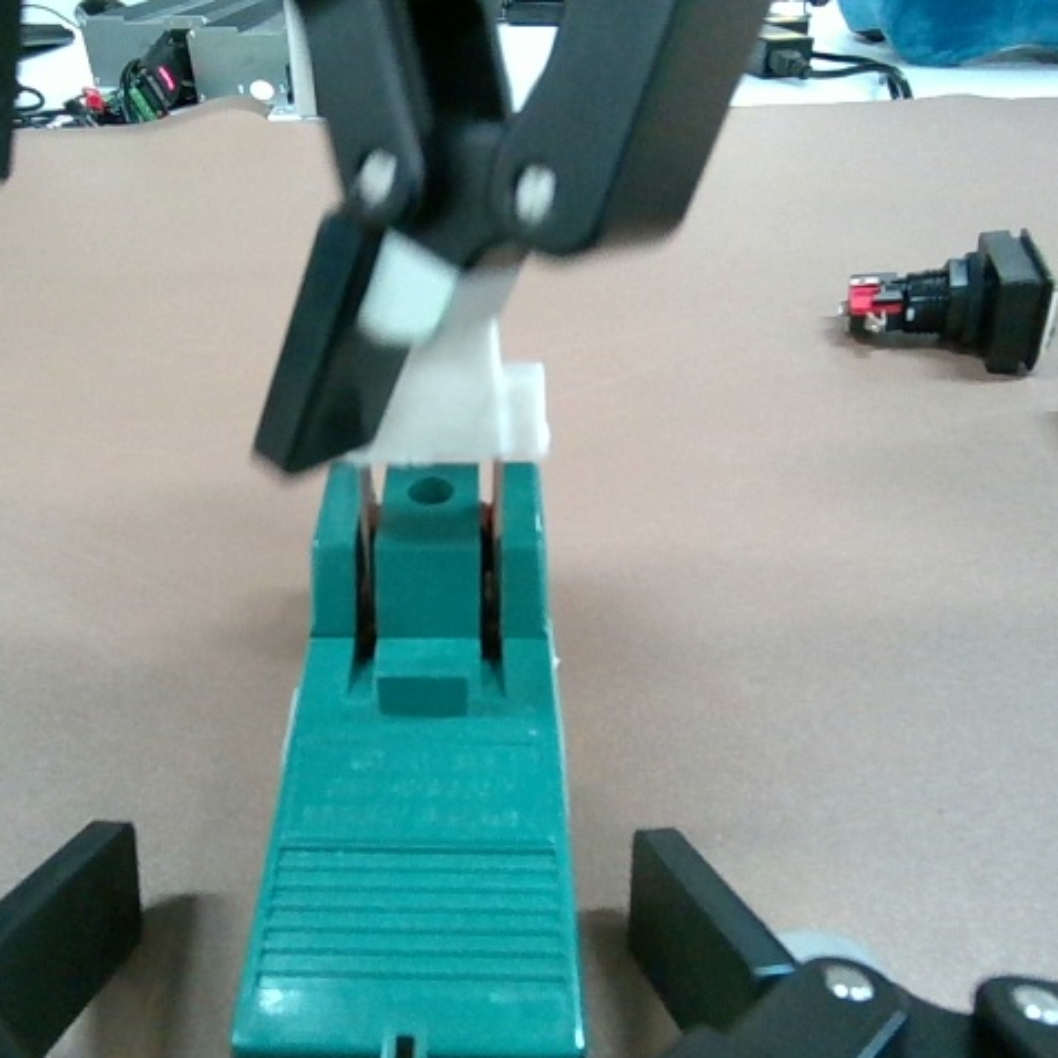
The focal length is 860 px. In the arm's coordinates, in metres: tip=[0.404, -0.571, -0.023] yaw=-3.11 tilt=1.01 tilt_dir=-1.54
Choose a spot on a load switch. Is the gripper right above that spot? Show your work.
Load switch: at (419, 842)
Where the gripper would land: (391, 865)
Offset right in the image: about 0.007 m
Offset up in the image: about -0.024 m (measured parallel to the ground, though from here the point appears above the landing spot)
Image right, in the arm's axes = (cos(yaw), sin(yaw)) = (cos(-3.11), sin(-3.11)) = (-1.000, -0.032)
Image up, in the arm's axes = (-sin(yaw), cos(yaw)) = (0.032, -1.000)
Move = offset right * image right + offset up * image up = 0.007 * (-1.000, -0.032) + (-0.024) * (0.032, -1.000) = (-0.008, 0.024) m
Goal = tip + move = (0.404, -0.571) + (-0.008, 0.024) = (0.396, -0.547) m
Length of the move = sqrt((-0.008)^2 + 0.024^2) = 0.025 m
Lined up (within 0.02 m)? 0.025 >= 0.02, so no
